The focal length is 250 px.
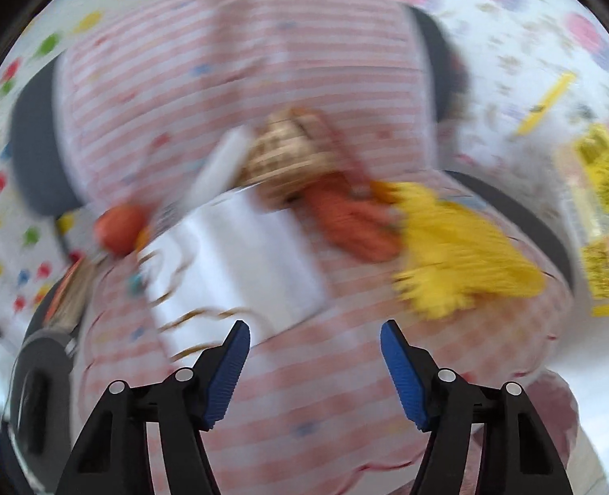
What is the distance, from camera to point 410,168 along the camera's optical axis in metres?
0.410

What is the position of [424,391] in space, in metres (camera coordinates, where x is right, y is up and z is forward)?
(0.038, -0.045, 0.063)

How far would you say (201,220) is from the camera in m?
0.195

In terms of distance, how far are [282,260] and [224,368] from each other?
121mm

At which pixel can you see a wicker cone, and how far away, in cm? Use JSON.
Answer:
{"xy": [288, 157], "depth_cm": 23.4}

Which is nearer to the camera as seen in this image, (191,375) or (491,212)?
(191,375)

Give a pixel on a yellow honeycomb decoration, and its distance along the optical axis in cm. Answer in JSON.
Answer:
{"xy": [453, 250], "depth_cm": 17.7}

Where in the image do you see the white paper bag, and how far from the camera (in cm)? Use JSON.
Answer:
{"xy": [239, 262], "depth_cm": 18.7}

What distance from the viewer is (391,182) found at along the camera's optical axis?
13.69 inches

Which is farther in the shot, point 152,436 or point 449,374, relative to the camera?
point 152,436

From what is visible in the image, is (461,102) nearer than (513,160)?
No

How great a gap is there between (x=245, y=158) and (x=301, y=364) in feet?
0.681

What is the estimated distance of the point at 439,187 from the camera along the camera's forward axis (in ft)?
1.172

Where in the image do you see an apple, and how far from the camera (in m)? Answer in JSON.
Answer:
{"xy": [120, 228], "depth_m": 0.264}

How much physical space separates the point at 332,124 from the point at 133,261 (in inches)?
13.26

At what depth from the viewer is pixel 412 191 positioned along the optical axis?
0.206 meters

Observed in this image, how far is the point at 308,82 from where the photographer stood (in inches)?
11.28

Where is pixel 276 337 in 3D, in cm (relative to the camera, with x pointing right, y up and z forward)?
(-2.0, -6.5, 17.2)

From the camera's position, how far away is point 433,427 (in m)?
0.052

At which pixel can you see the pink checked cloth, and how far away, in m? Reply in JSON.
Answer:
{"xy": [311, 391], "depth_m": 0.141}

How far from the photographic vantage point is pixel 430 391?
0.206 ft

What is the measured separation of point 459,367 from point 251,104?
1.174ft
